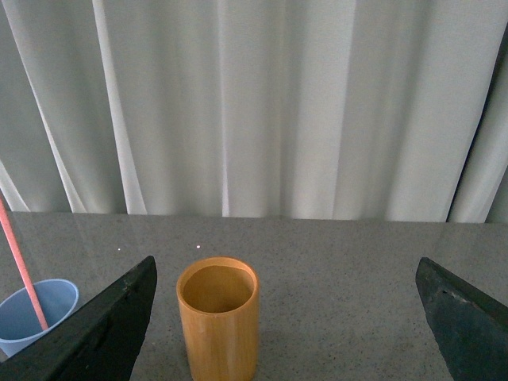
Prompt: Left or right of the gripper: the blue cup? Format: JSON
Response: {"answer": "left"}

Prompt: How far must the jaws travel forward to reach the level of the blue cup (mm)? A rough figure will do. Format: JSON
Response: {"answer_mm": 174}

Prompt: How much do I need to move up or down, in my own frame, to center the gripper on the blue cup (mm)? A rough figure will do. Format: JSON Count up as positive.
Response: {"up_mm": -206}

